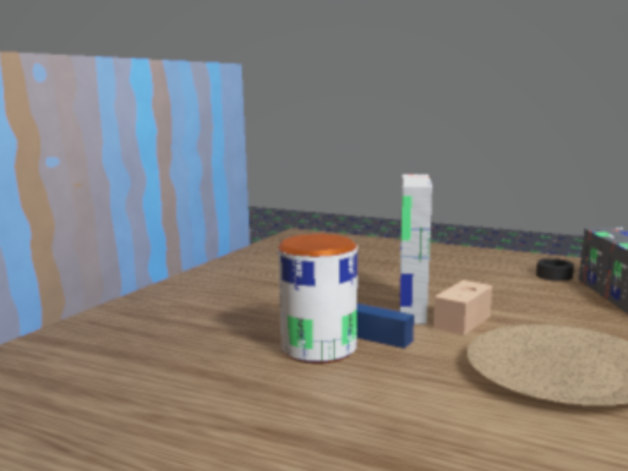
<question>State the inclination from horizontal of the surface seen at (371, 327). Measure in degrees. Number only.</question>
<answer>90</answer>
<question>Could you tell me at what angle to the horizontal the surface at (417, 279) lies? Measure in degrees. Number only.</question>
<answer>90</answer>
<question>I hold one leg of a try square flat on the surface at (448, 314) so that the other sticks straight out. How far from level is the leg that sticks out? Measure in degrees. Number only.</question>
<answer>0</answer>
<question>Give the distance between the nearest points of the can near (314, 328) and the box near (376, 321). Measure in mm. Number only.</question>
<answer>7</answer>
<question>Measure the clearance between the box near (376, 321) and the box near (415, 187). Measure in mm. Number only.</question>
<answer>40</answer>
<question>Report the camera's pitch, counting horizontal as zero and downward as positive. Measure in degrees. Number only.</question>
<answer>13</answer>
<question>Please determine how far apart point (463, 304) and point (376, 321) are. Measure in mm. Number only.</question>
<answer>93</answer>
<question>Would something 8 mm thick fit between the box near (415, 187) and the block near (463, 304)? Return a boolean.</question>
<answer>True</answer>
